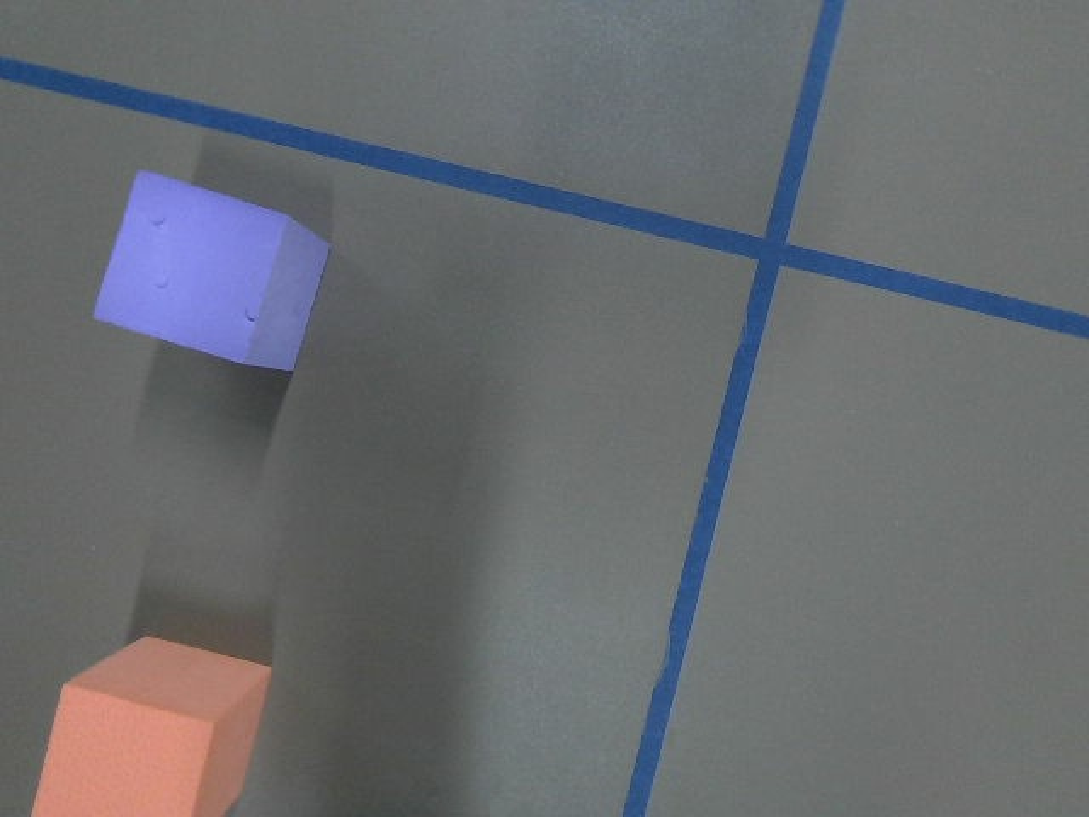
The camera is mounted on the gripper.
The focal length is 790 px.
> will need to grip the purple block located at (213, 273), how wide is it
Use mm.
80 millimeters
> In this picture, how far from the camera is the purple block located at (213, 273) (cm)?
30.2 centimeters
